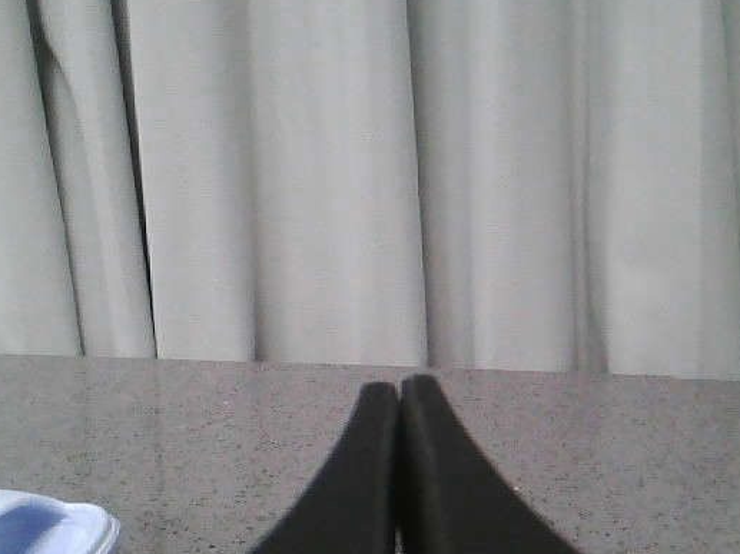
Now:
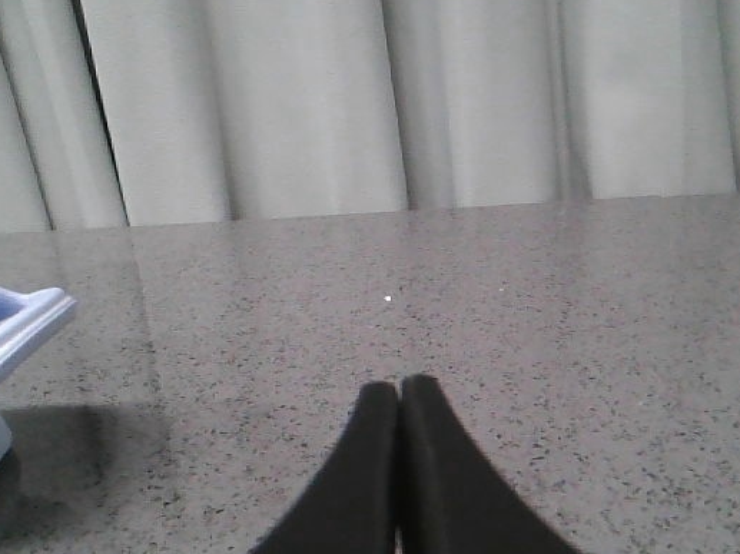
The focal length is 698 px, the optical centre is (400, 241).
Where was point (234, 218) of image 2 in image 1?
[259, 360]
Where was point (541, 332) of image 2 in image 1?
hidden
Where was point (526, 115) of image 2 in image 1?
[548, 287]
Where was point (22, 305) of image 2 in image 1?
[67, 515]
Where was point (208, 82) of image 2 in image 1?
[249, 230]
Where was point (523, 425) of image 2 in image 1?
out of view
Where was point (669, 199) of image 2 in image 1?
[683, 383]
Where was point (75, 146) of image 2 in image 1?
[116, 280]
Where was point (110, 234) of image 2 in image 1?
[140, 366]
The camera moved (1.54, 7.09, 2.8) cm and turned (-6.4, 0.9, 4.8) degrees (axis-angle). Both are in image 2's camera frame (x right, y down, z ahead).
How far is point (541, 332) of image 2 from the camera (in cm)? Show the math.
Same point in image 1: hidden, so can't triangulate
Depth ≈ 38.5 cm
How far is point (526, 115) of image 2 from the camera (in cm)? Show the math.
Same point in image 1: (548, 287)
Lens distortion: small
With the camera's turn undone = (548, 287) rotated by (6.4, -0.9, -4.8) degrees = (537, 197)
Disparity in y = 197 - 115 = 82 px
Pixels from centre = 197 - 241 = -44 px
Depth = (focal length · move down - pixels from centre · move ahead) / disparity = (698 · 7.09 - (-44) · 2.8) / 82 = (4948.82 - (-123.2)) / 82 = 5072.02 / 82 = 61.9 cm
